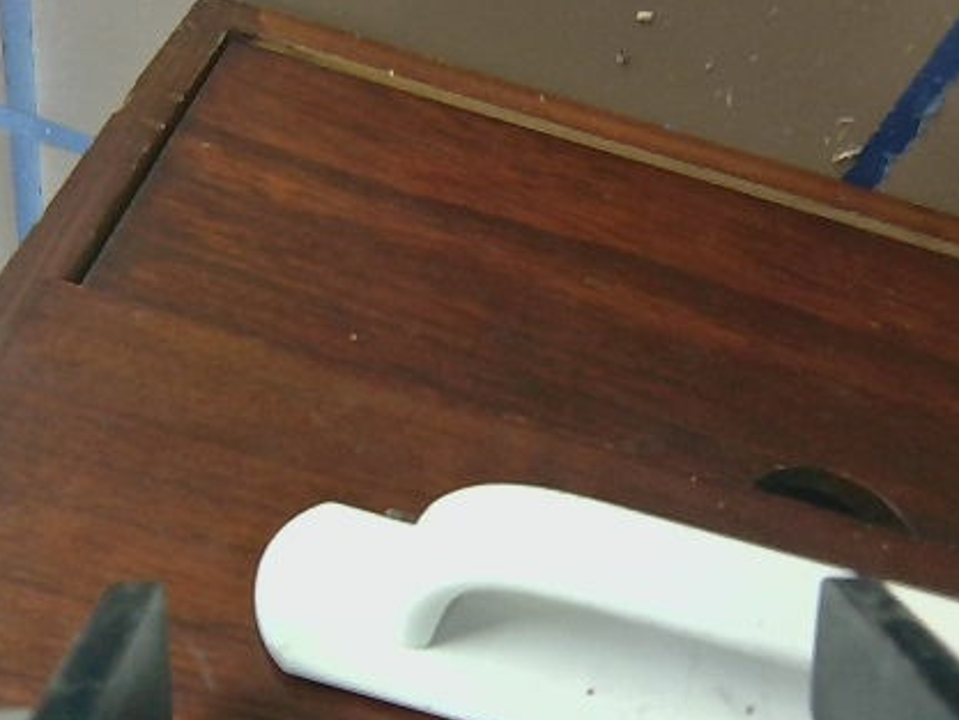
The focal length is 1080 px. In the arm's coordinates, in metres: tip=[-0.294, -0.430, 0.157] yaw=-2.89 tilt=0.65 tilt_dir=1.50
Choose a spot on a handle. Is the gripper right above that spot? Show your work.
Handle: at (580, 636)
Going straight down, the gripper lands at: (488, 582)
Offset right in the picture ≈ 0.014 m
Offset up in the picture ≈ -0.006 m
Picture right, in the arm's axes = (cos(yaw), sin(yaw)) = (cos(-2.89), sin(-2.89)) = (-0.969, -0.249)
Picture up, in the arm's axes = (-sin(yaw), cos(yaw)) = (0.249, -0.969)
Move = offset right * picture right + offset up * picture up = 0.014 * (-0.969, -0.249) + (-0.006) * (0.249, -0.969) = (-0.015, 0.002) m
New position = tip + move = (-0.294, -0.430) + (-0.015, 0.002) = (-0.309, -0.428) m
Length of the move = sqrt((-0.015)^2 + 0.002^2) = 0.015 m
Lined up (within 0.02 m)? 0.015 < 0.02, so yes
